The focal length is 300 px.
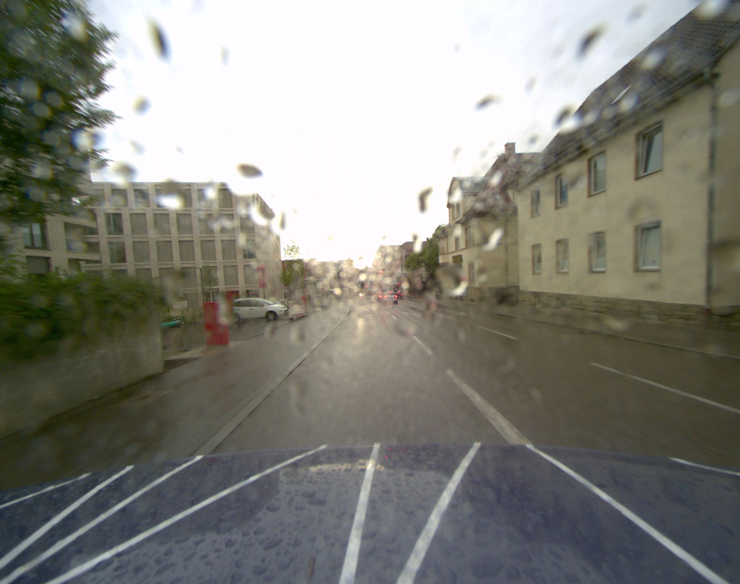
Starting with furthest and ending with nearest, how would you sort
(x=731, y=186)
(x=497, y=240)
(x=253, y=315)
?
(x=497, y=240) > (x=253, y=315) > (x=731, y=186)

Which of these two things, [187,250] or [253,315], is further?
[187,250]

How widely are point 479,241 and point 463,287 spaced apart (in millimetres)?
5483

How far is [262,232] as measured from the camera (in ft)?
148

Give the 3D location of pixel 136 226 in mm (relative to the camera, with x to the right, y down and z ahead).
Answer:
(-31716, -8893, 41390)

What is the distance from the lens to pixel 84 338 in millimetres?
4373

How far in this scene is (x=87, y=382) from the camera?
4444 millimetres

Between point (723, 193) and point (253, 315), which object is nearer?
point (723, 193)

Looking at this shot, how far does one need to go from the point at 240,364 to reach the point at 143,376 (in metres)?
1.97

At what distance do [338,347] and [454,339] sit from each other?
3718 mm

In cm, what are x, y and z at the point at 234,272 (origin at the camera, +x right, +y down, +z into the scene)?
(-2001, -277, 4456)

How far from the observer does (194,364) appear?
298 inches

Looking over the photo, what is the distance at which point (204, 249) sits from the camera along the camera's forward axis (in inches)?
1740

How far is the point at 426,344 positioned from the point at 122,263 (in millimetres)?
47829

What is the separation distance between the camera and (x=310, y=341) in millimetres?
10210

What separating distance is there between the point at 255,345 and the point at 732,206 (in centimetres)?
1393

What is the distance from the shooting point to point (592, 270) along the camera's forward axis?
1195 cm

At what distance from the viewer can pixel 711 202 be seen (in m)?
7.45

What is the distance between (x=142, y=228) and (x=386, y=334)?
4499 centimetres

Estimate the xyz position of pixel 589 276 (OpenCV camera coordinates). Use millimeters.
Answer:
(9116, -643, 12000)

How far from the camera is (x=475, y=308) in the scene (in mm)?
21070

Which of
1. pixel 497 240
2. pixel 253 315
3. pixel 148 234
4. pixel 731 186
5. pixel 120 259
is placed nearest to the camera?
pixel 731 186

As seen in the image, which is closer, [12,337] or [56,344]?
[12,337]
